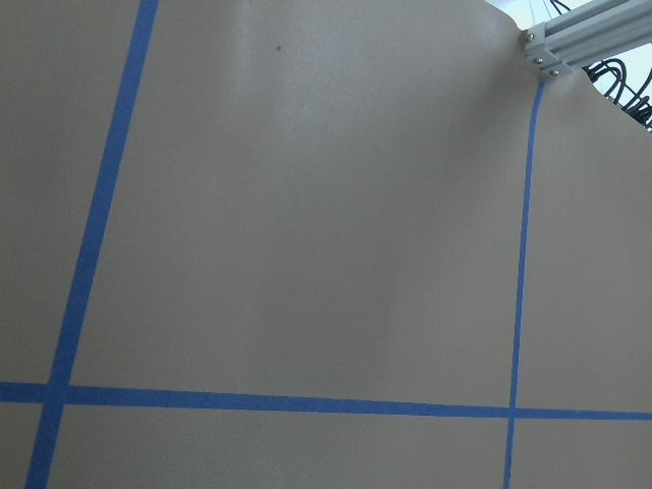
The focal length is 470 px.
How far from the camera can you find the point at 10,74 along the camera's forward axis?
249 mm

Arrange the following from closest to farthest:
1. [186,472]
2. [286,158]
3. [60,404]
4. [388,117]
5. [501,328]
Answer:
[60,404], [186,472], [286,158], [388,117], [501,328]

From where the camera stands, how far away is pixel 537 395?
0.492m

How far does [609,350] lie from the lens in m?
0.580

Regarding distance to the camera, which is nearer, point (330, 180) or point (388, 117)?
point (330, 180)

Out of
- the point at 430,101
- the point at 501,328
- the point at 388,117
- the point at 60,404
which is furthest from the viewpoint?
the point at 501,328

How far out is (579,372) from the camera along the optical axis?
21.21 inches

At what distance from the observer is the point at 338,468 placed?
350mm

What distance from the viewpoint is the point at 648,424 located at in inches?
24.71

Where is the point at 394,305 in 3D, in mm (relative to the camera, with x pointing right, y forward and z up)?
(56, 389, -48)

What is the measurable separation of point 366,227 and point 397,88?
0.127 m

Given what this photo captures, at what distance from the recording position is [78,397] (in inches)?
10.18

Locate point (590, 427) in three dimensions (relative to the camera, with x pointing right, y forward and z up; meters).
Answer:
(0.306, 0.546, -0.210)

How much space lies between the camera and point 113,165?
0.275 meters

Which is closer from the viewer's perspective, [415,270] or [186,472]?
[186,472]

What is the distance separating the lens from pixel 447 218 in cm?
43.0

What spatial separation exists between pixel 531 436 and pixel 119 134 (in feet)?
1.535

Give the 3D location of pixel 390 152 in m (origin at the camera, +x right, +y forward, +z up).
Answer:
(0.054, 0.396, 0.079)

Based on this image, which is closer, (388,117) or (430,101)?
(388,117)

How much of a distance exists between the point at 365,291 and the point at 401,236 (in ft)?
0.197

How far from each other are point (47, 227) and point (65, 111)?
0.066 meters

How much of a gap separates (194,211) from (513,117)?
1.176 ft

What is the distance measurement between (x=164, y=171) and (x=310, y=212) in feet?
0.351
